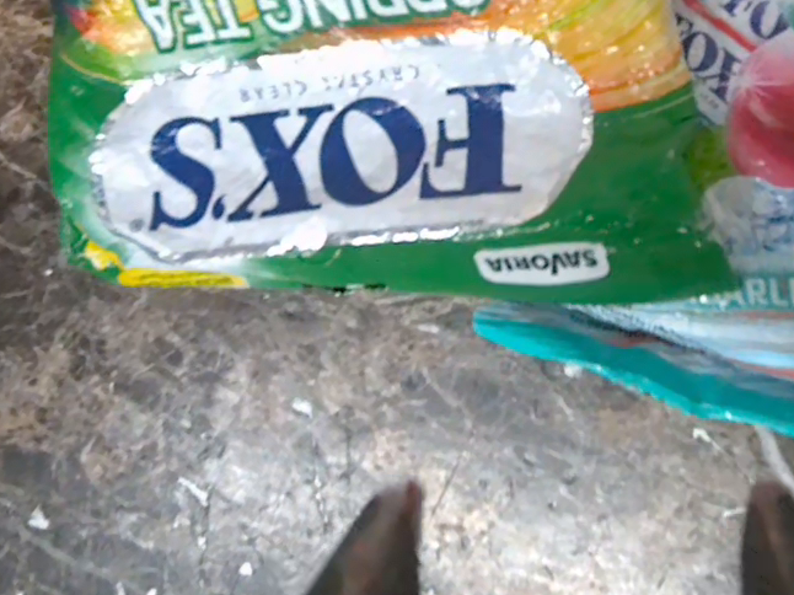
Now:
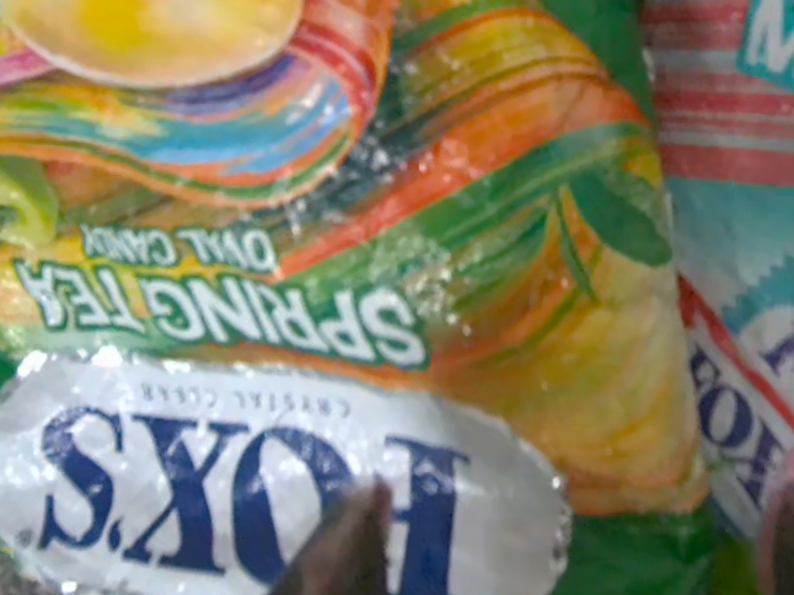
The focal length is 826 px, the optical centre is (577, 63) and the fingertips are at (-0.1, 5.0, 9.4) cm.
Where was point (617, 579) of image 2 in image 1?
[627, 149]
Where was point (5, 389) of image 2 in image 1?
[115, 113]
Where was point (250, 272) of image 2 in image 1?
out of view
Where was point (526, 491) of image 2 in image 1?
[557, 104]
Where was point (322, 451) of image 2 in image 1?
[395, 112]
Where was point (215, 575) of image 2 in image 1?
[312, 211]
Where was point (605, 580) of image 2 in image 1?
[618, 152]
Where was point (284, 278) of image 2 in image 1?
out of view
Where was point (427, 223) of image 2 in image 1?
out of view
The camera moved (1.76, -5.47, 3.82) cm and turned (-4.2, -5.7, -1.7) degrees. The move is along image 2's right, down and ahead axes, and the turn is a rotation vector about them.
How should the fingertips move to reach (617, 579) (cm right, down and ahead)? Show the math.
Match in image 1: (627, 149)
Lens distortion: small
Without the rotation = (627, 149) rotated by (4.2, 5.7, 1.7) degrees = (708, 91)
Shift in y = 91 − 579 = -488 px
Pixels from centre = 91 − 63 = 28 px
Depth = (focal length × move down − pixels from centre × move ahead) / shift = (826 × (-5.47) − 28 × 3.82) / (-488) = (-4518.22 − 106.96) / (-488) = -4625.18 / (-488) = 9.5 cm
Right of the camera ≈ 0.5 cm
Down from the camera ≈ 5.6 cm
From the fingertips = (right, down, depth) − fingertips = (0.5, 5.6, 9.5) − (-0.1, 5.0, 9.4) = (0.6, 0.6, 0.1) cm
Would closing now pinch that exact spot? yes
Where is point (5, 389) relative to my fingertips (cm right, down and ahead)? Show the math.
Match in image 1: (115, 113)
Lens distortion: small
Without the rotation = (115, 113) rotated by (4.2, 5.7, 1.7) degrees = (218, 40)
Shift in y = 40 − 389 = -349 px
Pixels from centre = 40 − 63 = -23 px
Depth = (focal length × move down − pixels from centre × move ahead) / shift = (826 × (-5.47) − (-23) × 3.82) / (-349) = (-4518.22 − (-87.86)) / (-349) = -4430.36 / (-349) = 12.7 cm
Right of the camera ≈ -8.8 cm
Down from the camera ≈ 4.7 cm
From the fingertips = (right, down, depth) − fingertips = (-8.8, 4.7, 12.7) − (-0.1, 5.0, 9.4) = (-8.7, -0.3, 3.3) cm
Would closing now pinch that exact spot? no
